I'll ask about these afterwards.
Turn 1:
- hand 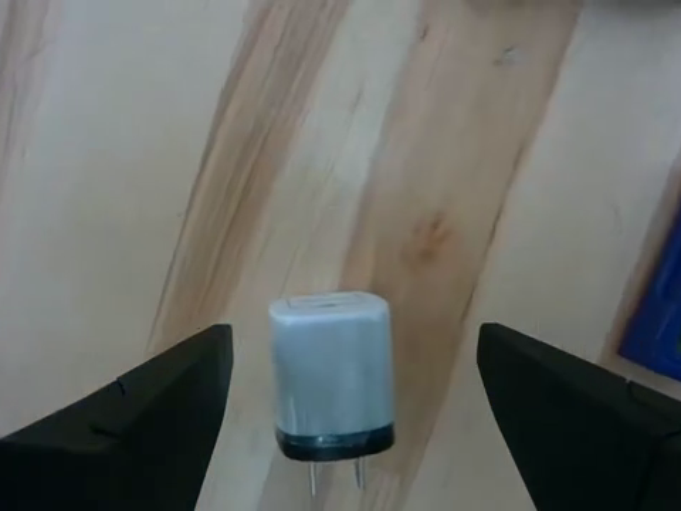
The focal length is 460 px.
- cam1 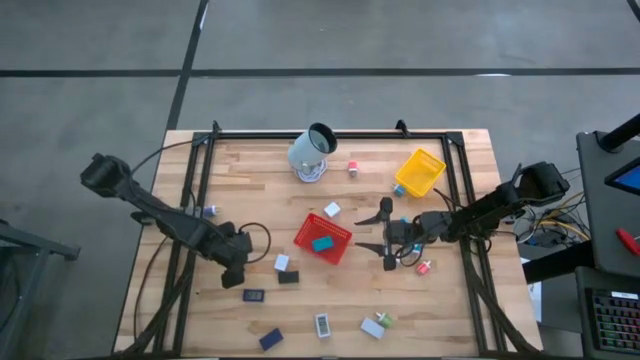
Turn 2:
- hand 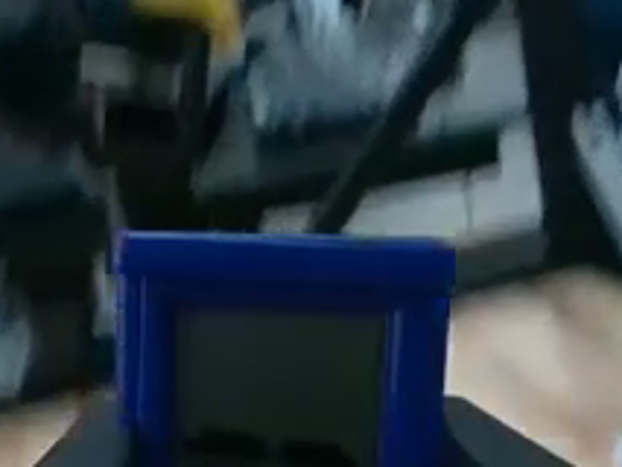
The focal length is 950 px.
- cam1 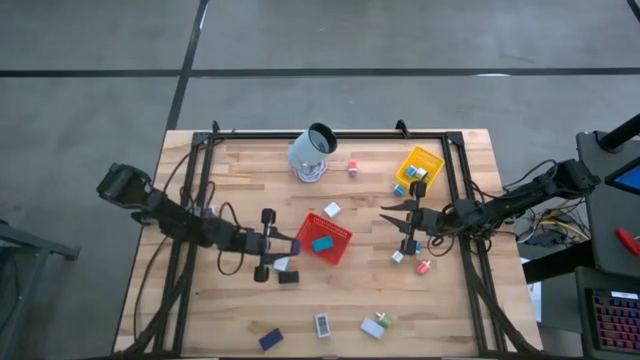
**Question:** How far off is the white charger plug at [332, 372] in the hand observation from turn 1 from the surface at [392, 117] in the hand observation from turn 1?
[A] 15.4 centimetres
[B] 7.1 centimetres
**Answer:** B

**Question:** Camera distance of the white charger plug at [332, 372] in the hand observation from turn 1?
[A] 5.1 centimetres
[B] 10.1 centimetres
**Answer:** B

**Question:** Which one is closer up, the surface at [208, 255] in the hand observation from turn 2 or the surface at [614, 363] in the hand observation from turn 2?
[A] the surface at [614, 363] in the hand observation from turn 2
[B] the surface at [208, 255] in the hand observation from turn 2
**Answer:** B

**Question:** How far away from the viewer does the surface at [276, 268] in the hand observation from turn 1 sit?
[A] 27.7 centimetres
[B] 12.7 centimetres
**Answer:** B

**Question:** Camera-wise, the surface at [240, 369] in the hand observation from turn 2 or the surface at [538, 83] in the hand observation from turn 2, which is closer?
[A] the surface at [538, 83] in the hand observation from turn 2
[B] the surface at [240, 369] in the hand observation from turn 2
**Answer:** B

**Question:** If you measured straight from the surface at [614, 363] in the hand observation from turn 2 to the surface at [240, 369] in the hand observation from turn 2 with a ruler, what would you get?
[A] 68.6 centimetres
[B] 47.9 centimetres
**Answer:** B

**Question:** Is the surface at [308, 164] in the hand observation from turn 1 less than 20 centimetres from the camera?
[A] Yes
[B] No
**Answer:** A

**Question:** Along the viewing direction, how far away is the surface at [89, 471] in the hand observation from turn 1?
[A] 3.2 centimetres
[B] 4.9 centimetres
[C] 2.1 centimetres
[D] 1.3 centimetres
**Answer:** B

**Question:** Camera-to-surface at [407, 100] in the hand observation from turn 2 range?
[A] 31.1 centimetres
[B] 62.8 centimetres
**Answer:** B

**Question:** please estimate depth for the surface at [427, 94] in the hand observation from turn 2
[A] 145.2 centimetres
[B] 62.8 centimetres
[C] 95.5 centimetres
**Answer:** B

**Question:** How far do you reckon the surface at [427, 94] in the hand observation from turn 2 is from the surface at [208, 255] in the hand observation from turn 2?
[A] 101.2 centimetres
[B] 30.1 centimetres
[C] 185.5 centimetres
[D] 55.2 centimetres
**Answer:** D

